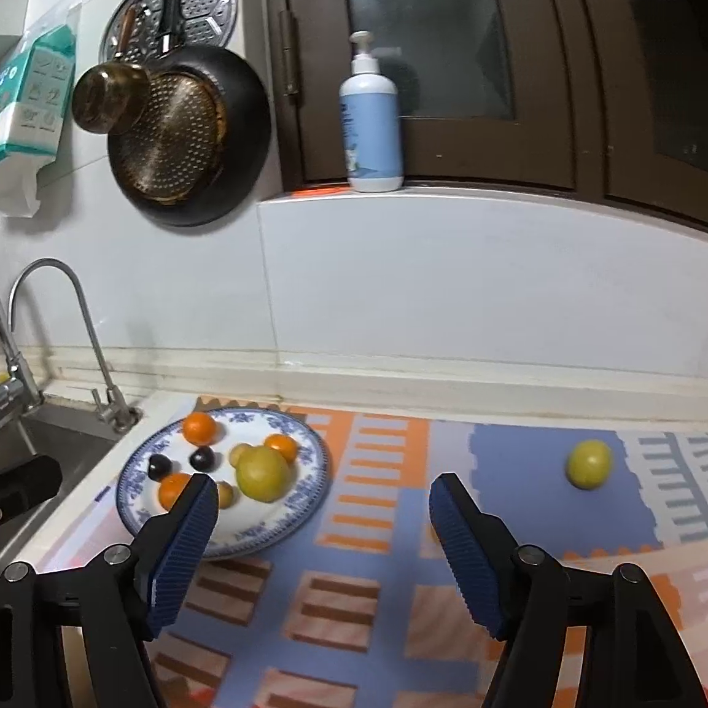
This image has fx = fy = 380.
Measured across, the yellow-green round fruit near (x=261, y=467) comes to 47 millimetres.
The distance between the camera and the yellow-green round fruit near (x=261, y=467) comes out to 316 millimetres.
Of the blue-patterned plate and the smaller orange near (x=200, y=425), the more distant from the viewpoint is the smaller orange.
